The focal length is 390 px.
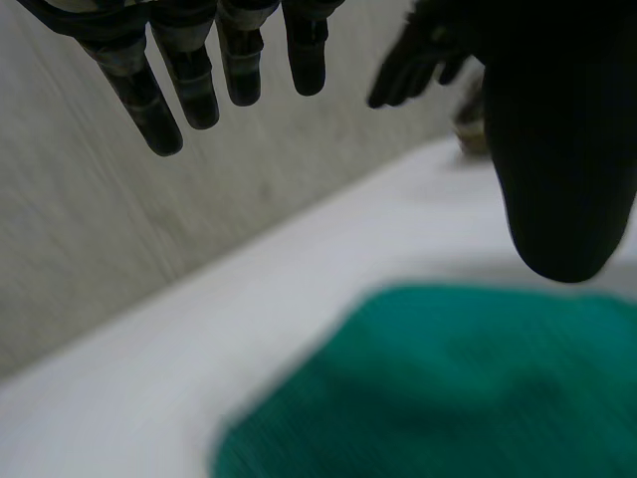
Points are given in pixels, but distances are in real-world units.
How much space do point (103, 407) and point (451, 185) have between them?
490 millimetres

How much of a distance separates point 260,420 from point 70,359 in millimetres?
387

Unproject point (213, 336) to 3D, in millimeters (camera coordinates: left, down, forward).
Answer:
(109, 97, 402)

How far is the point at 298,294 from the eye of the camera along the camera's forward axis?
41.3 cm

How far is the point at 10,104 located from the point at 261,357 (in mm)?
485

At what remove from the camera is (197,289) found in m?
0.575

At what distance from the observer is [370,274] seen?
392 mm

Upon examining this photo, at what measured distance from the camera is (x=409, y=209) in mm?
525

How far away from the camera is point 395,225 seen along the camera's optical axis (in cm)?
48.9

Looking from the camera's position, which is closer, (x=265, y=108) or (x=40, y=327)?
(x=40, y=327)

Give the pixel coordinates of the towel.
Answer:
(448,389)

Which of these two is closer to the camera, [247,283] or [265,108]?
[247,283]

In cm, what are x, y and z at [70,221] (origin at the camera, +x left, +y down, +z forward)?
(35.6, -3.0, 55.4)

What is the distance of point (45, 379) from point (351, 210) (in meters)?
0.476

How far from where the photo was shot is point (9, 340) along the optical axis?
526 millimetres

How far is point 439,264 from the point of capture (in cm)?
35.6

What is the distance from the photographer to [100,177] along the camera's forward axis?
569mm

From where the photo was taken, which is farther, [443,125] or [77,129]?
[443,125]
